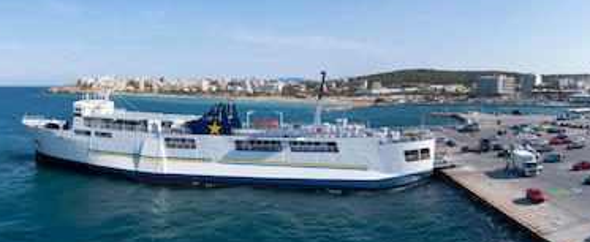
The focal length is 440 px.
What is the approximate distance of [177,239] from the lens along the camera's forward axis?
29.9 m

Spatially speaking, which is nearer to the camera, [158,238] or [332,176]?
[158,238]

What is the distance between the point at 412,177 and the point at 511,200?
33.8 ft

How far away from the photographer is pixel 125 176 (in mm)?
47004

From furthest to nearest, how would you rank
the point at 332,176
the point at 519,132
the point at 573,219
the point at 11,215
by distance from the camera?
1. the point at 519,132
2. the point at 332,176
3. the point at 11,215
4. the point at 573,219

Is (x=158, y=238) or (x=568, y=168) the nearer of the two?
(x=158, y=238)

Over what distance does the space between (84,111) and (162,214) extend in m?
21.0

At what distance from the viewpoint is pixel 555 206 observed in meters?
31.8

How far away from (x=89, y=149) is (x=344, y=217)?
2935 cm

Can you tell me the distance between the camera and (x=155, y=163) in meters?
45.0

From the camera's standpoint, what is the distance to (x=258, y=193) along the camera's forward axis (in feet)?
136

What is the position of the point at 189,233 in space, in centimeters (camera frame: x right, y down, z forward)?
(-734, 789, 3111)

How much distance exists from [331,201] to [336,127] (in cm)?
839

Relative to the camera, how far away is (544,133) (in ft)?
235

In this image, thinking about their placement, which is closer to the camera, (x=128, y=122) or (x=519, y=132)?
(x=128, y=122)

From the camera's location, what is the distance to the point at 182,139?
148ft

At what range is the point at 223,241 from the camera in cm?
2941

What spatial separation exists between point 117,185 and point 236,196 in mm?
12924

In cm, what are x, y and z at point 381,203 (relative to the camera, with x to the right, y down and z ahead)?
(763, 720, 3799)

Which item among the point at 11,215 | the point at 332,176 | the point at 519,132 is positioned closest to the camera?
the point at 11,215

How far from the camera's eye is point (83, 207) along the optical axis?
122 feet

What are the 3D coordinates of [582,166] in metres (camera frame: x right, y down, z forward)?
(29.06, 4.64, 43.01)

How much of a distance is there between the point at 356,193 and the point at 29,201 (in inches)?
1122
